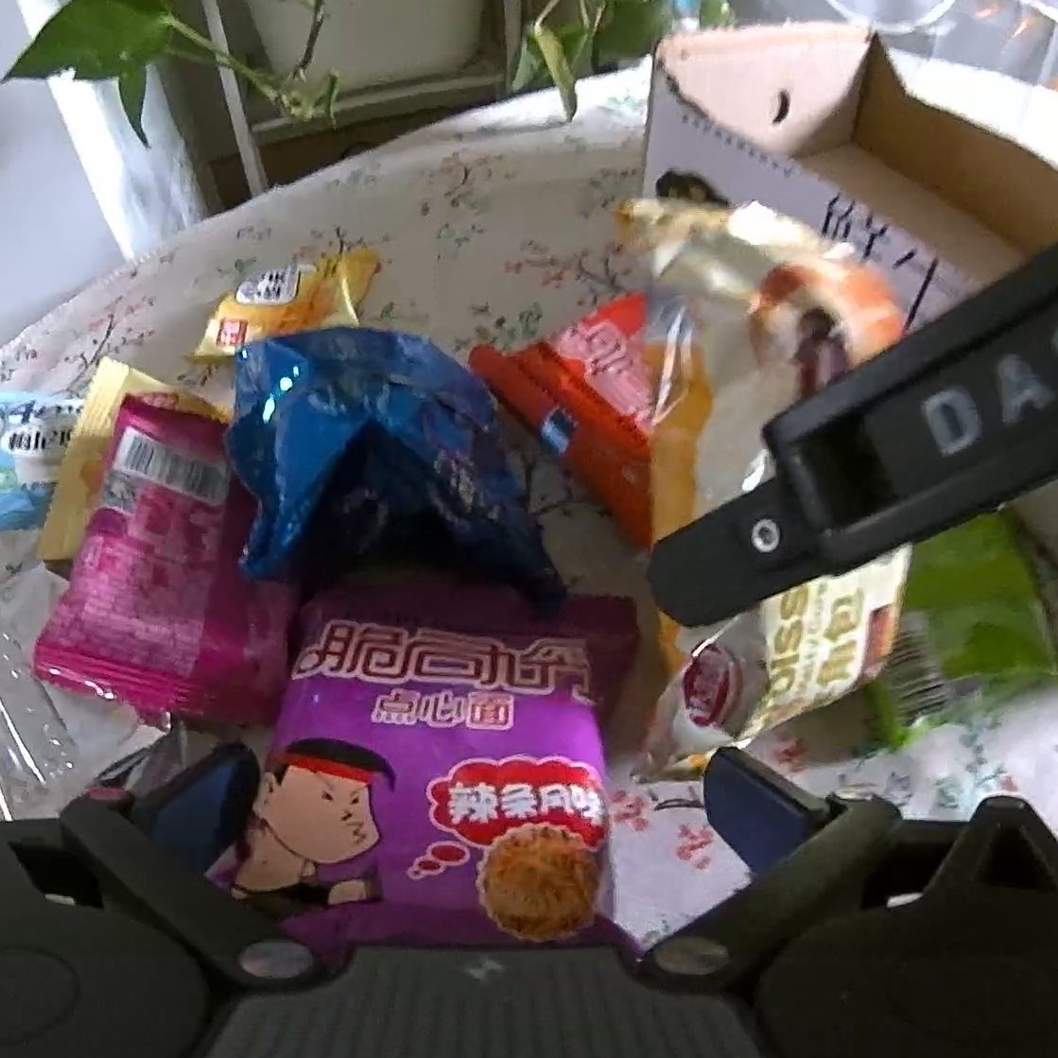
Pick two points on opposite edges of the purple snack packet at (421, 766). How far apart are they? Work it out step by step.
Real size ~ 6.6 cm
Endpoints: (272, 744), (605, 793)
Size in the image = sqrt((605 - 272)**2 + (793 - 744)**2) = 337 px
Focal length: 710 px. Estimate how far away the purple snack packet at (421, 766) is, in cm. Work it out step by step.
Depth = focal length * real size / size in the image = 710 * 6.6 / 337 = 13.9 cm
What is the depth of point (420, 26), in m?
0.464
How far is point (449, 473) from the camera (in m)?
0.157
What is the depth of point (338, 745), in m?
0.133
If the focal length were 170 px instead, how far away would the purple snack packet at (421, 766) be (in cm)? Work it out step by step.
Depth = focal length * real size / size in the image = 170 * 6.6 / 337 = 3.3 cm
